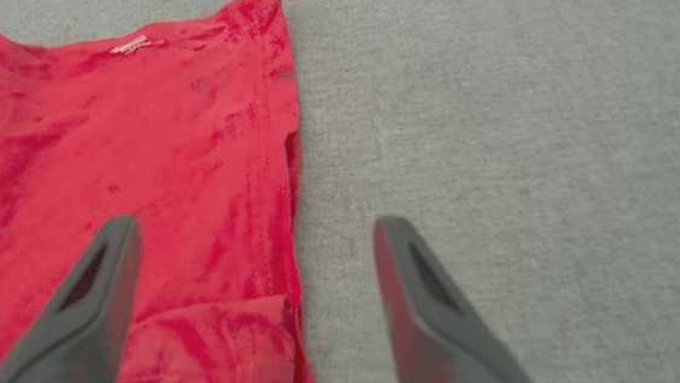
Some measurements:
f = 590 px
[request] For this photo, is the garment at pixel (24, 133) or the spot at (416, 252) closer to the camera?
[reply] Closer: the spot at (416, 252)
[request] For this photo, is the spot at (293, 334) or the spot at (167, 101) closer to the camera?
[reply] Closer: the spot at (293, 334)
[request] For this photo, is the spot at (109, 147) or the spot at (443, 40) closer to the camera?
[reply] Closer: the spot at (109, 147)
